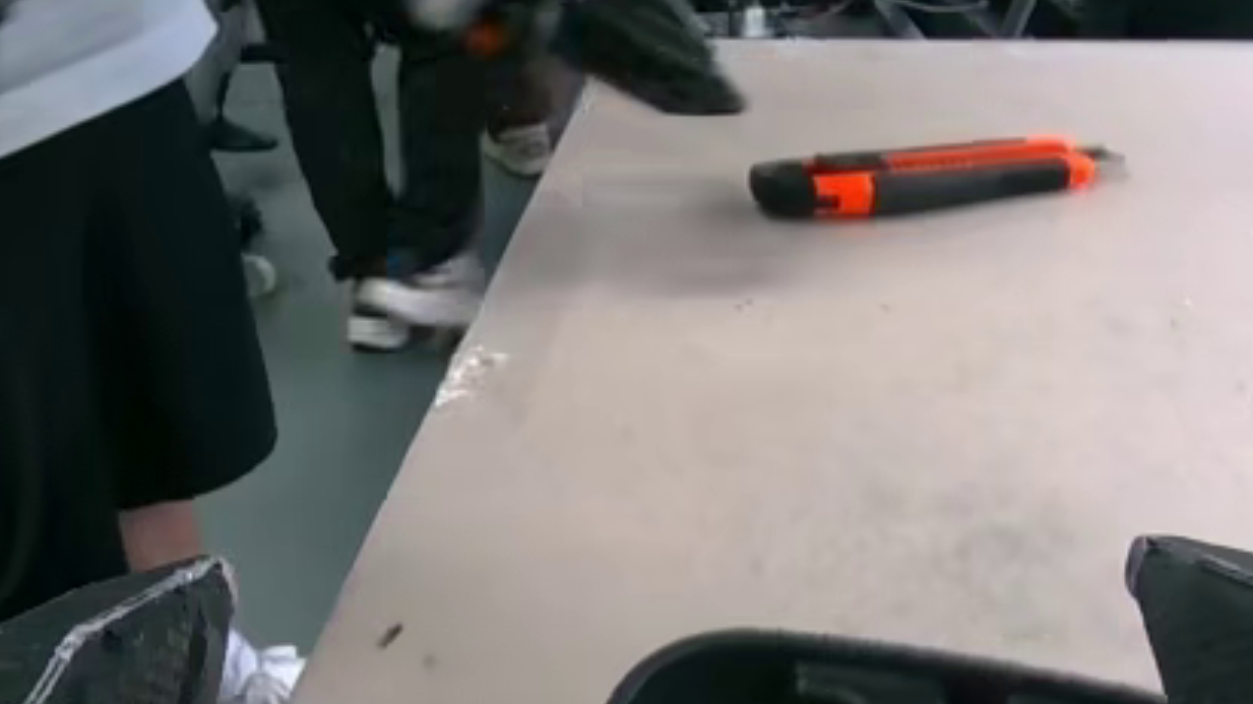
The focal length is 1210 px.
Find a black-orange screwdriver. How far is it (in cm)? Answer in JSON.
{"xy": [925, 178], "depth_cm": 46.4}
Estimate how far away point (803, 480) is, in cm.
34.4
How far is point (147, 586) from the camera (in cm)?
8.5
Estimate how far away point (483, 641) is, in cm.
30.9
